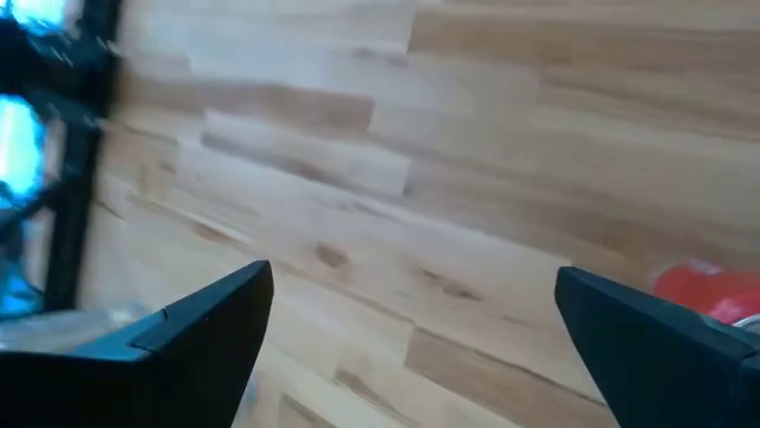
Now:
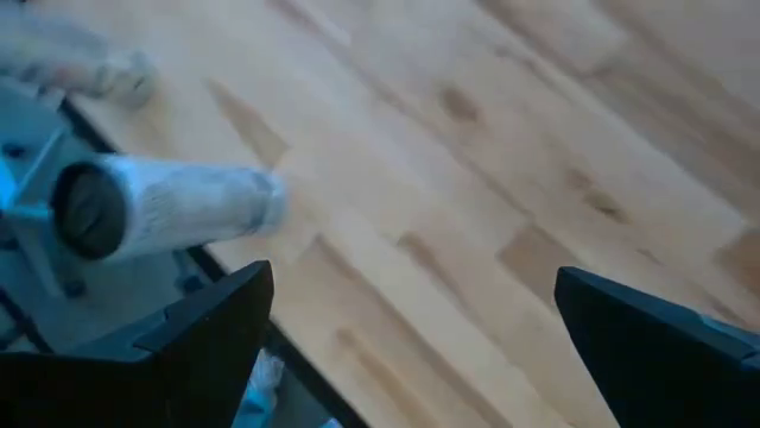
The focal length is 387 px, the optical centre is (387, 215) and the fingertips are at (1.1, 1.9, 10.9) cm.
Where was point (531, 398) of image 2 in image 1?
out of view
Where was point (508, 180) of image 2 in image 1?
[384, 298]
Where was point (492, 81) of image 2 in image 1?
[343, 229]
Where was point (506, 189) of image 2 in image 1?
[385, 307]
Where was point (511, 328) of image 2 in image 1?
[444, 426]
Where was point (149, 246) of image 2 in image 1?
out of view
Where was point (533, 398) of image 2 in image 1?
out of view
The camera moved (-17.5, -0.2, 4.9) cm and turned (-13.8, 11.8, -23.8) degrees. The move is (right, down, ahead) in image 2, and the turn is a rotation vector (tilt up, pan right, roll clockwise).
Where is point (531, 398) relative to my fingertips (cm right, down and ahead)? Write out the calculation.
In image 1: out of view, so can't triangulate
Depth ≈ 29.8 cm
Right of the camera ≈ 11.2 cm
Down from the camera ≈ 14.3 cm
Offset = (right, down, depth) - fingertips = (11.2, 14.3, 29.8) - (1.1, 1.9, 10.9) = (10.1, 12.4, 18.9) cm
Between the fingers? no
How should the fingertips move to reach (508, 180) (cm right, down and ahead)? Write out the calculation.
In image 1: (384, 298)
Lens distortion: small
Without the rotation = (384, 298) rotated by (13.8, -11.8, 23.8) degrees = (291, 182)
Shift in x = 291 - 508 = -217 px
Pixels from centre = 291 - 387 = -96 px
Depth = (focal length * move right - pixels from centre * move ahead) / shift = (387 * (-17.5) - (-96) * 4.9) / (-217) = (-6772.5 - (-470.4)) / (-217) = -6302.1 / (-217) = 29.0 cm
Right of the camera ≈ 9.2 cm
Down from the camera ≈ -2.7 cm
Offset = (right, down, depth) - fingertips = (9.2, -2.7, 29.0) - (1.1, 1.9, 10.9) = (8.1, -4.6, 18.1) cm
Between the fingers? no
